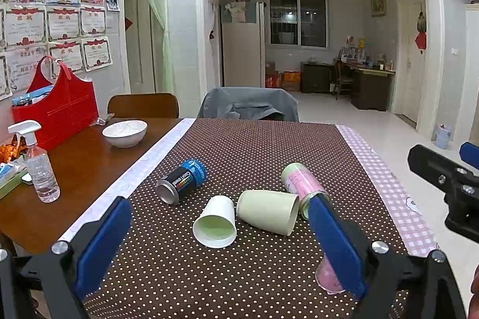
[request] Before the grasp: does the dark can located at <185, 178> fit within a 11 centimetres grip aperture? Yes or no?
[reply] Yes.
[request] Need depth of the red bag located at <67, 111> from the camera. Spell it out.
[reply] Eighty-seven centimetres.
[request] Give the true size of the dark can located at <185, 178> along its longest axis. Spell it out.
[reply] Thirteen centimetres.
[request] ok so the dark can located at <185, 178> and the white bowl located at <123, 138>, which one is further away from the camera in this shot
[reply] The white bowl.
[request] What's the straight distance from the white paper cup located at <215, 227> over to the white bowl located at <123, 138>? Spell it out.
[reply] Fifty centimetres.
